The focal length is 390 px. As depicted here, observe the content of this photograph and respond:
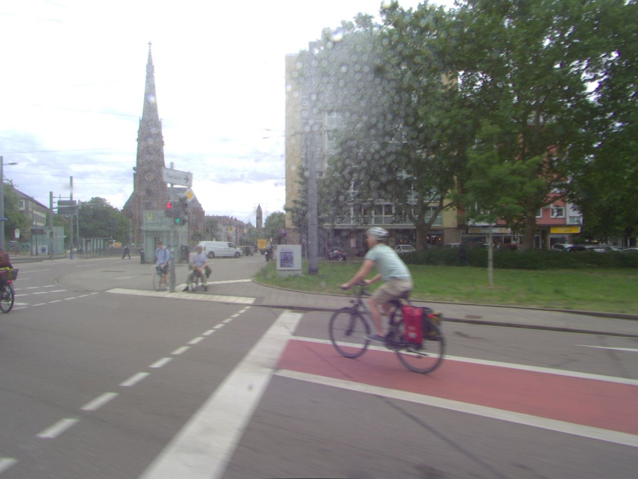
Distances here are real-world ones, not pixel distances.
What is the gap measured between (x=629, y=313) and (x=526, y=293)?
11.6 ft

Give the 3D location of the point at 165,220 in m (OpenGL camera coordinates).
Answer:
(-12.85, 1.55, -32.45)

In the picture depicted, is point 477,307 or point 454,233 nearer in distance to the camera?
point 477,307

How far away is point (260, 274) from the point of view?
18.6m

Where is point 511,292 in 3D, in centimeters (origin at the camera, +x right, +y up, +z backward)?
(631, -167, -1298)

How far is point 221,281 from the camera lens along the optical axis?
55.9 feet

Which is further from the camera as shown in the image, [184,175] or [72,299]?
[184,175]

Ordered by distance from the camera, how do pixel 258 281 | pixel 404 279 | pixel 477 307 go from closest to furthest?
pixel 404 279, pixel 477 307, pixel 258 281

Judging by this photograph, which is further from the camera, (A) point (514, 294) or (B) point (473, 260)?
(B) point (473, 260)

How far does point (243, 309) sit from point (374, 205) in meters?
29.5

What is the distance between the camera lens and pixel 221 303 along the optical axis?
1169 cm

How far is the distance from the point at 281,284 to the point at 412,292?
34.2 ft

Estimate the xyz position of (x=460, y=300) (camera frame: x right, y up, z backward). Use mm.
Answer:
(4029, -1674, -11225)

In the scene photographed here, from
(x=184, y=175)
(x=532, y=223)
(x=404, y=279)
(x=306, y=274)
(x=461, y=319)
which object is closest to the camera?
(x=404, y=279)

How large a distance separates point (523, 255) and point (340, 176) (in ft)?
65.5

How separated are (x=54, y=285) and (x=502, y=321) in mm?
16860

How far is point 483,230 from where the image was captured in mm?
46324

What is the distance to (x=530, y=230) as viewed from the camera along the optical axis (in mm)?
26343

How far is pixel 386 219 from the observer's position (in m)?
44.9

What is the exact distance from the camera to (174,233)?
107 ft

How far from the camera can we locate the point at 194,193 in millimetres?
14825

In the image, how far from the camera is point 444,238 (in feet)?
153

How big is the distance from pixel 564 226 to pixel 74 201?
55.4m
